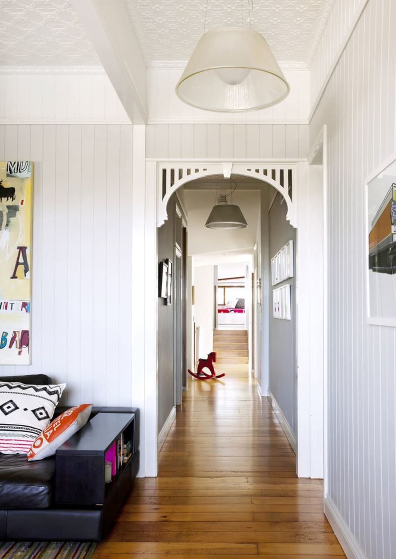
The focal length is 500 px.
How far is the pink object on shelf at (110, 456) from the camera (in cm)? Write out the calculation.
Edges: (114, 442), (114, 476)
True size ≈ 21.0 cm
Apparent size = 476 − 442 = 34 px
Depth = focal length × true size ÷ apparent size = 500 × 21.0 ÷ 34 = 308.8 cm
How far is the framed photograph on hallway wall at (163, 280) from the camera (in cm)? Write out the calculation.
Edges: (163, 260), (163, 298)
True size ≈ 35.6 cm
Apparent size = 298 − 260 = 38 px
Depth = focal length × true size ÷ apparent size = 500 × 35.6 ÷ 38 = 468.4 cm
